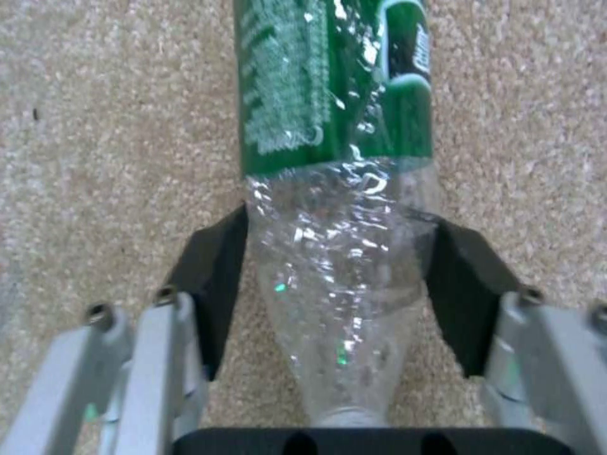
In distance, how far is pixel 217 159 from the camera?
0.148 meters

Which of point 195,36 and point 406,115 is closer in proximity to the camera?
point 406,115

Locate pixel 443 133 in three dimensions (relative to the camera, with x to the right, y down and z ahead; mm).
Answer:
(60, -30, 132)

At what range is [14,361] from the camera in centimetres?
16.3

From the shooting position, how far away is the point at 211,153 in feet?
0.487

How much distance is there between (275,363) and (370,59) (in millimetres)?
107

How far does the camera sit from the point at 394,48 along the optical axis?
108 millimetres

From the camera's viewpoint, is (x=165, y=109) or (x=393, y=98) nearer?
(x=393, y=98)

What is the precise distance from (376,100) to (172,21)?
4.31 inches

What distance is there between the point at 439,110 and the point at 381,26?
0.043 metres

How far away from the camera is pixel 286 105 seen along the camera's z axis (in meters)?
0.108

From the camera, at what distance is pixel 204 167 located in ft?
0.488

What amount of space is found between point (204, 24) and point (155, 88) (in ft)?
0.111

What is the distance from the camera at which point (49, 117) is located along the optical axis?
16.2 cm

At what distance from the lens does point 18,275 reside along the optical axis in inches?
6.44

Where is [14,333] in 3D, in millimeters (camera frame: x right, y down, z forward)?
(-154, 44, 163)

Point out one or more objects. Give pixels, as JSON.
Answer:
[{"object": "green-labelled bottle", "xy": [336, 190]}]
